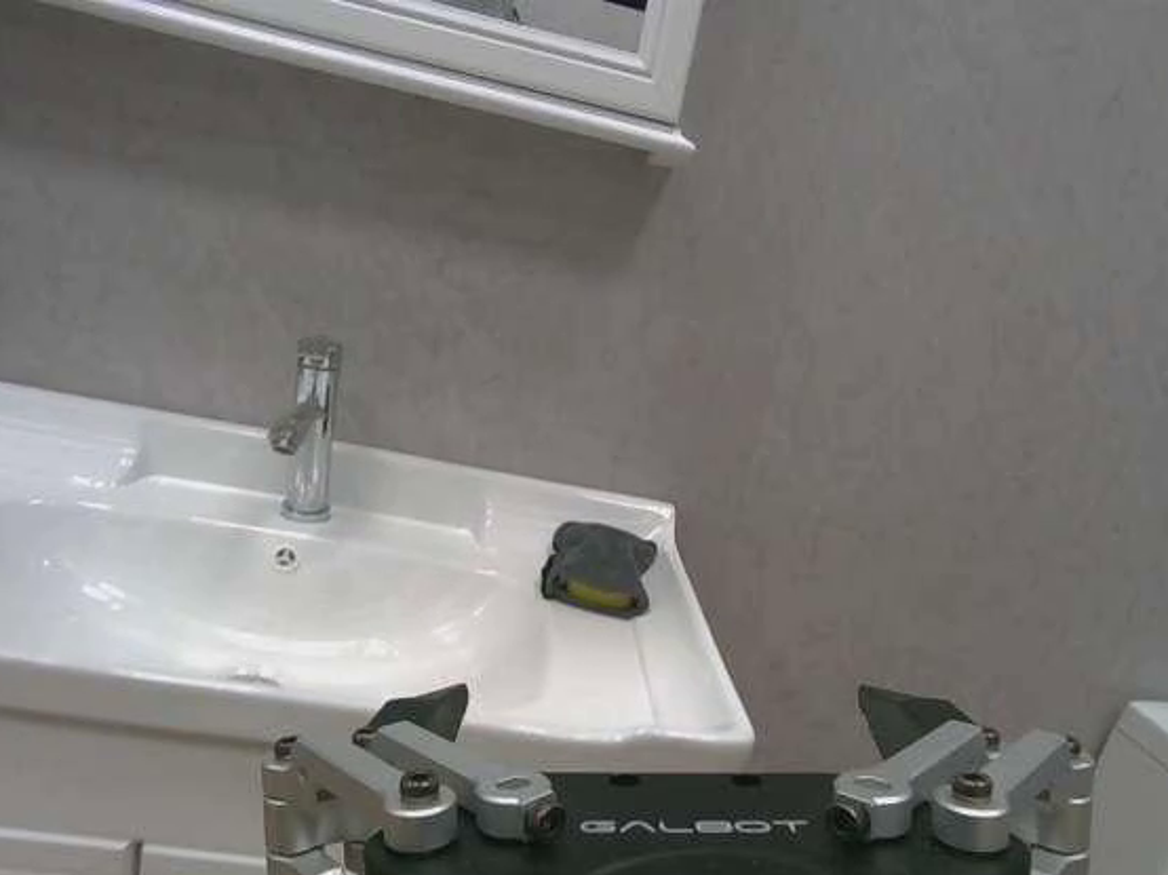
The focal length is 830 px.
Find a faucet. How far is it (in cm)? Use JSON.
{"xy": [304, 433], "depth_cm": 74.5}
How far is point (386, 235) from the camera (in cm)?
84.0
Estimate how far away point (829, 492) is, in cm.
95.4
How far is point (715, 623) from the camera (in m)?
0.99
